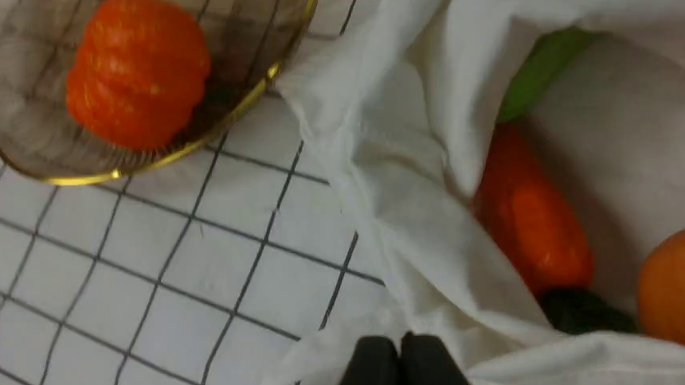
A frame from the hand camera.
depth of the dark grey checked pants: dark grey checked pants not found
carrot pixel: (x=530, y=213)
